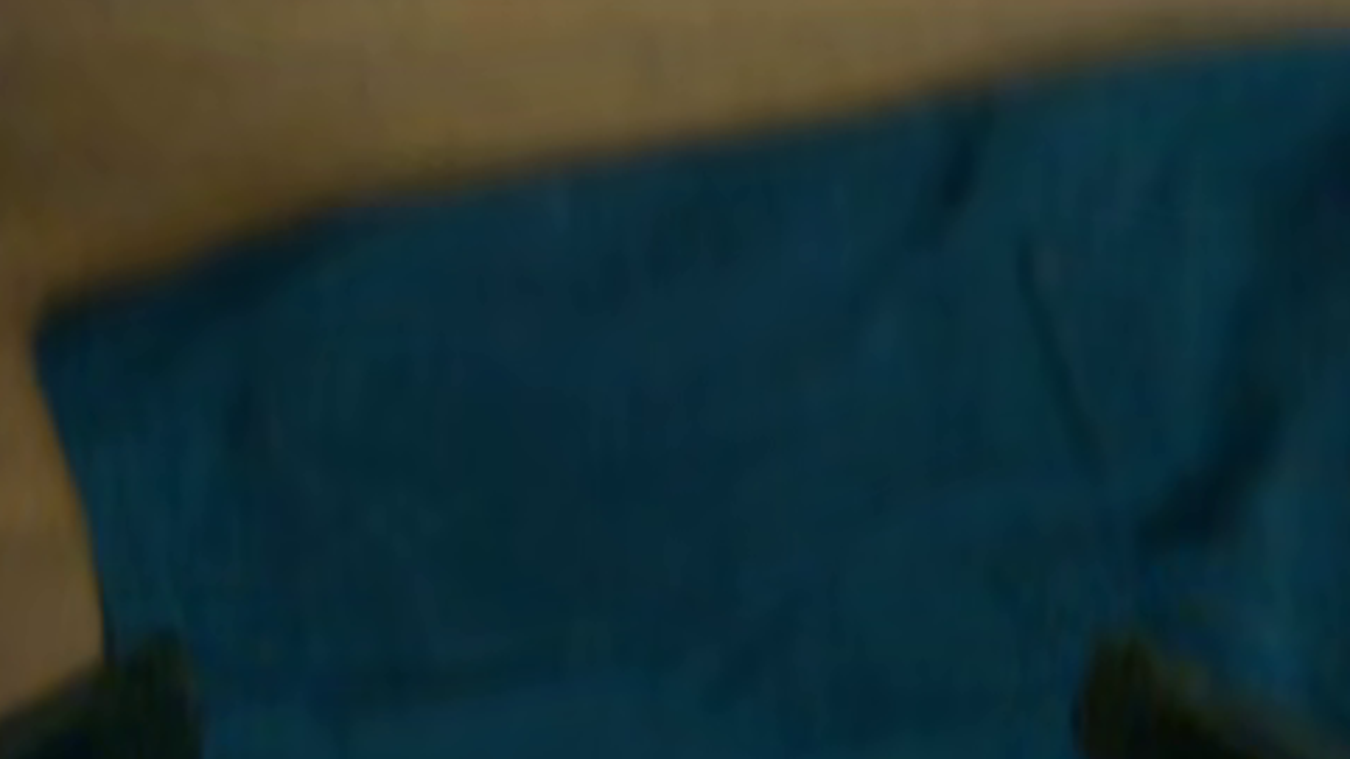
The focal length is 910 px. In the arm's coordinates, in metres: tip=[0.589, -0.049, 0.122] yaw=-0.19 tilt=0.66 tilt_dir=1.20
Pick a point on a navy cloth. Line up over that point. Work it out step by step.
Navy cloth: pixel (645, 477)
Spot straight below the gripper: (568, 592)
Error right in the picture ≈ 0.018 m
Error up in the picture ≈ 0.028 m
Picture right, in the arm's axes = (cos(yaw), sin(yaw)) = (cos(-0.19), sin(-0.19)) = (0.982, -0.189)
Picture up, in the arm's axes = (-sin(yaw), cos(yaw)) = (0.189, 0.982)
Move = error right × picture right + error up × picture up = 0.018 × (0.982, -0.189) + 0.028 × (0.189, 0.982) = (0.023, 0.024) m
Goal = tip + move = (0.589, -0.049) + (0.023, 0.024) = (0.612, -0.025) m
Length of the move = √(0.023² + 0.024²) = 0.033 m
Already lined up (within 0.02 m)? 0.033 ≥ 0.02, so no
